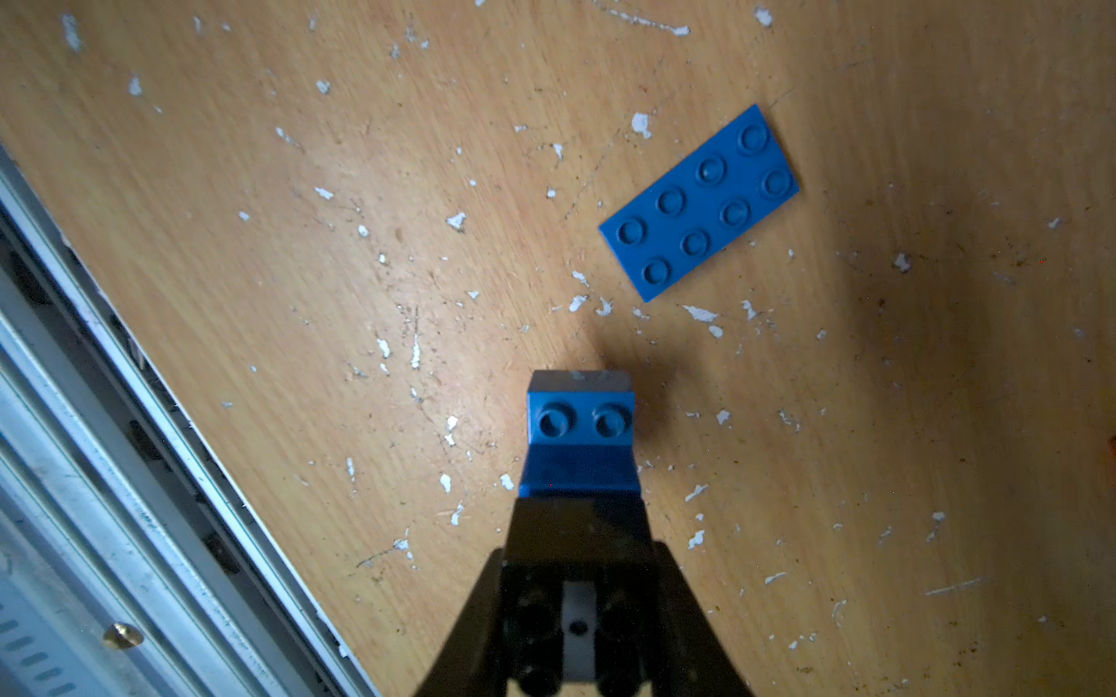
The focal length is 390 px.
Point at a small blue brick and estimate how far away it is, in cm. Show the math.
Position in the image: (722, 190)
Endpoints: (673, 167), (730, 242)
Span in the image = √((730 - 673)² + (242 - 167)²) = 94 px
Actual span ≈ 3.1 cm
Depth = focal length · actual span / span in the image = 390 · 3.1 / 94 = 12.9 cm
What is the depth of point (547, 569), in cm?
7.3
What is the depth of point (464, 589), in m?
0.20
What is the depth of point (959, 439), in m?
0.17
